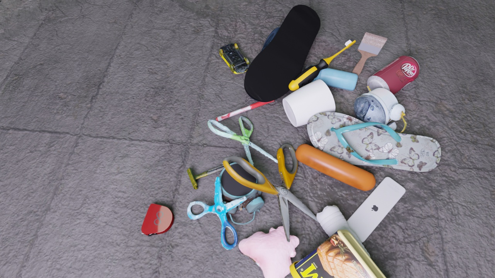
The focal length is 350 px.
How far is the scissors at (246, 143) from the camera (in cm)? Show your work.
Opposite edges: (207, 121), (277, 162)
True span across the line of sight ≈ 16.6 cm
Span in the image = √((277 − 207)² + (162 − 121)²) = 81 px
Depth = focal length × true span / span in the image = 350 × 16.6 / 81 = 71.7 cm
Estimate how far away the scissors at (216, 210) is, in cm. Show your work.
Opposite edges: (189, 204), (236, 245)
True span across the line of sight ≈ 11.5 cm
Span in the image = √((236 − 189)² + (245 − 204)²) = 62 px
Depth = focal length × true span / span in the image = 350 × 11.5 / 62 = 64.9 cm
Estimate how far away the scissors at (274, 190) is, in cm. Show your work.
Opposite edges: (222, 161), (290, 236)
True span across the line of sight ≈ 18.8 cm
Span in the image = √((290 − 222)² + (236 − 161)²) = 101 px
Depth = focal length × true span / span in the image = 350 × 18.8 / 101 = 65.1 cm
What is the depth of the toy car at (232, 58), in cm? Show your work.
Opposite edges: (225, 45), (244, 72)
True span across the line of sight ≈ 8.3 cm
Span in the image = √((244 − 225)² + (72 − 45)²) = 33 px
Depth = focal length × true span / span in the image = 350 × 8.3 / 33 = 88.0 cm
